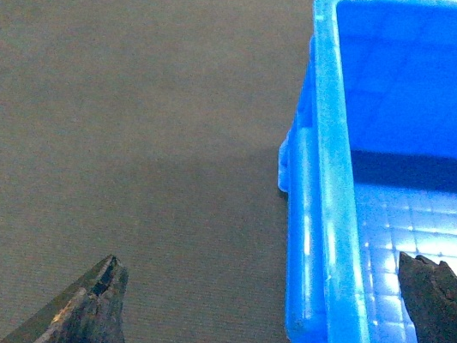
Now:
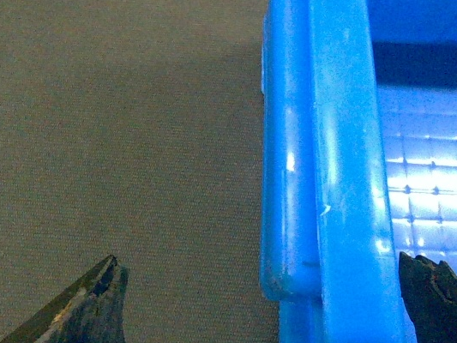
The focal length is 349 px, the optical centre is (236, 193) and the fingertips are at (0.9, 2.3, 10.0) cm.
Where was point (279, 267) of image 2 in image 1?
[300, 314]
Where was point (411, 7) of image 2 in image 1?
[396, 130]
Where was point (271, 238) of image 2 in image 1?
[294, 295]
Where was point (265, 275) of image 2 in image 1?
[290, 321]
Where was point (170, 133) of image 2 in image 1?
[204, 215]
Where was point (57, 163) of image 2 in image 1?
[111, 235]
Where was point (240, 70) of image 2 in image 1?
[260, 168]
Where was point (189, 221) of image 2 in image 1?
[218, 289]
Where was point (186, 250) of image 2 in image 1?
[214, 314]
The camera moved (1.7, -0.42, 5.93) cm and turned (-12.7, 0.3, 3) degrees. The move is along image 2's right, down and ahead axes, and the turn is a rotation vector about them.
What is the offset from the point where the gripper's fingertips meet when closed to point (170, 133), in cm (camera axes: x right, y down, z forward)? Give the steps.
Same point in image 1: (204, 215)
Lens distortion: small
With the camera's turn undone = (204, 215) rotated by (12.7, -0.3, -3) degrees = (201, 139)
Parallax in x = 201 - 170 = 31 px
Pixels from centre = 201 - 236 = -35 px
Depth = (focal length * move right - pixels from centre * move ahead) / parallax = (349 * 1.7 - (-35) * 5.93) / 31 = (593.3 - (-207.55)) / 31 = 800.85 / 31 = 25.8 cm
Right of the camera = (x - centre x) * depth / focal length = (170 - 236) * 25.8 / 349 = -4.9 cm
Down from the camera = (y - centre y) * depth / focal length = (133 - 193) * 25.8 / 349 = -4.4 cm
Offset = (right, down, depth) - fingertips = (-4.9, -4.4, 25.8) - (0.9, 2.3, 10.0) = (-5.8, -6.7, 15.8) cm
Would the fingertips close on that exact spot? no
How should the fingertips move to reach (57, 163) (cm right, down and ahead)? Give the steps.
Same point in image 1: (111, 235)
Lens distortion: small
With the camera's turn undone = (111, 235) rotated by (12.7, -0.3, -3) degrees = (110, 164)
Parallax in x = 110 - 57 = 53 px
Pixels from centre = 110 - 236 = -126 px
Depth = (focal length * move right - pixels from centre * move ahead) / parallax = (349 * 1.7 - (-126) * 5.93) / 53 = (593.3 - (-747.18)) / 53 = 1340.48 / 53 = 25.3 cm
Right of the camera = (x - centre x) * depth / focal length = (57 - 236) * 25.3 / 349 = -13.0 cm
Down from the camera = (y - centre y) * depth / focal length = (163 - 193) * 25.3 / 349 = -2.2 cm
Offset = (right, down, depth) - fingertips = (-13.0, -2.2, 25.3) - (0.9, 2.3, 10.0) = (-13.9, -4.5, 15.3) cm
Would the fingertips close on that exact spot? no
